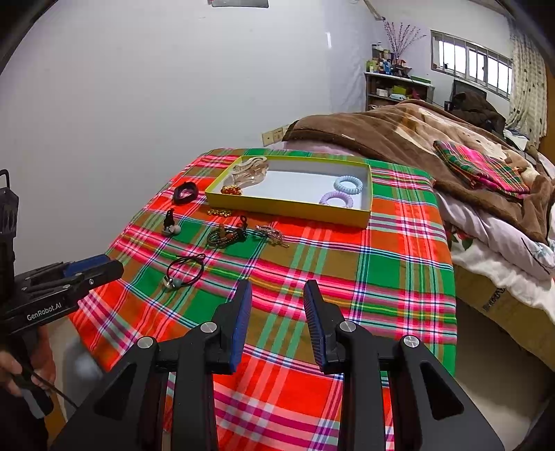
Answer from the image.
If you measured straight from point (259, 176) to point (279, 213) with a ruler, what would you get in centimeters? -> about 12.4 cm
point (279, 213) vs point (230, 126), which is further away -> point (230, 126)
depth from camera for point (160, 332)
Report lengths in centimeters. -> about 20.8 cm
